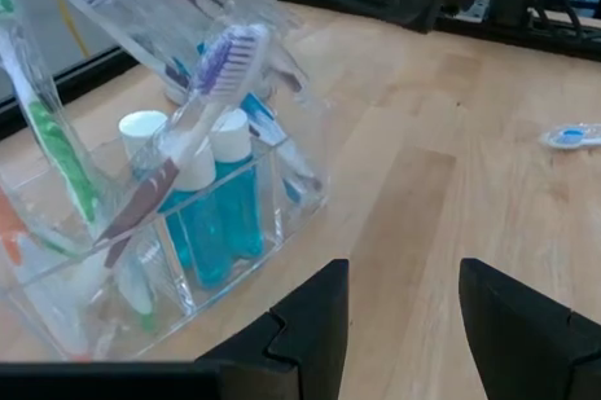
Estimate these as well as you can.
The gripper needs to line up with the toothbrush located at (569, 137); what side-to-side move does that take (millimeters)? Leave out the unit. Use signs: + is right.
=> 178
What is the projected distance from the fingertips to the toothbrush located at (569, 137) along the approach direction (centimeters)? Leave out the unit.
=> 28.6
